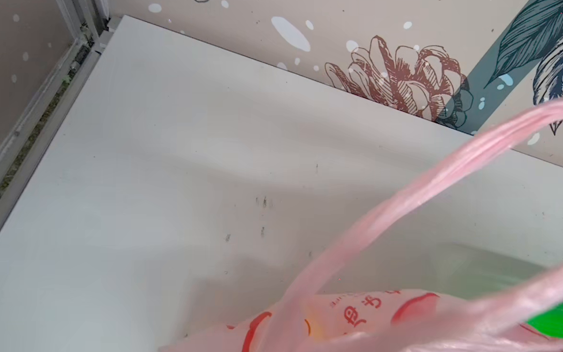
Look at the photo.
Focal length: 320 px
Input: Where along the depth axis is the point at (239, 61), counting from the camera? In metres, please.
Output: approximately 0.515 meters
Input: Tell me how far into the scene the point at (506, 29) sits, measured from the camera. In metres, please.
Output: approximately 0.414 meters
Input: Find which of the point at (127, 86) and the point at (422, 103) lies farther from the camera.
Output: the point at (422, 103)
Input: At what distance from the camera does the point at (513, 3) appear? In metres, please.
Output: approximately 0.387 meters
Input: Does the point at (285, 12) sit beyond the 0.21 meters mark from the camera?
Output: yes
Input: what depth is the point at (220, 113) at
In metres, please.
Output: approximately 0.467 meters
Input: How far apart, point to point, are the point at (127, 86) and the point at (422, 103)? In metres, please.
Output: approximately 0.443 meters
